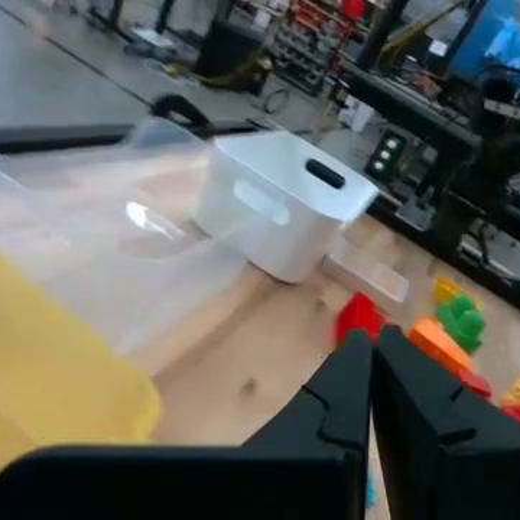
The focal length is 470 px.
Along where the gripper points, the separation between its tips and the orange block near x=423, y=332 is 0.284 meters.
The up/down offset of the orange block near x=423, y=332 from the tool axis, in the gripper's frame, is 0.149 meters down.
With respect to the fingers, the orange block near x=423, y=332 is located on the right.
